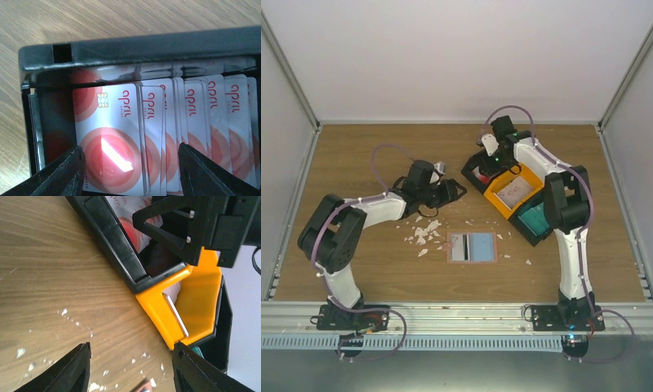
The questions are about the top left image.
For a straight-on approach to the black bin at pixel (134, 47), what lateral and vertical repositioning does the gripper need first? Go 0.1 centimetres to the right and 6.3 centimetres up.
